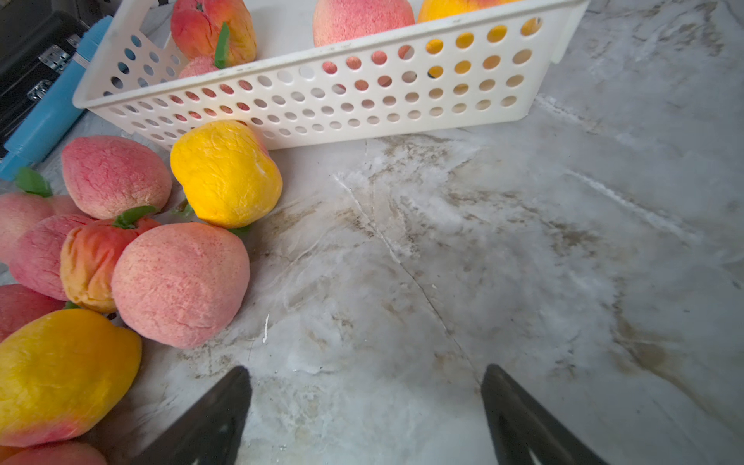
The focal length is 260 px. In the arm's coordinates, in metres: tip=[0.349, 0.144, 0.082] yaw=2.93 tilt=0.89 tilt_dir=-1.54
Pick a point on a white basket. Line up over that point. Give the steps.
White basket: pixel (300, 105)
Going straight down, the gripper lands at: (400, 368)
Gap right in the picture ≈ -0.050 m
Gap up in the picture ≈ 0.149 m
Picture right, in the arm's axes = (cos(yaw), sin(yaw)) = (cos(2.93), sin(2.93)) = (-0.978, 0.210)
Picture up, in the arm's axes = (-sin(yaw), cos(yaw)) = (-0.210, -0.978)
Move = gap right × picture right + gap up × picture up = -0.050 × (-0.978, 0.210) + 0.149 × (-0.210, -0.978) = (0.018, -0.156) m
Goal = tip + move = (0.349, 0.144) + (0.018, -0.156) = (0.367, -0.012) m
Distance to move = √(0.018² + (-0.156)²) = 0.157 m
Lined up before the move (within 0.02 m)? 0.157 ≥ 0.02, so no
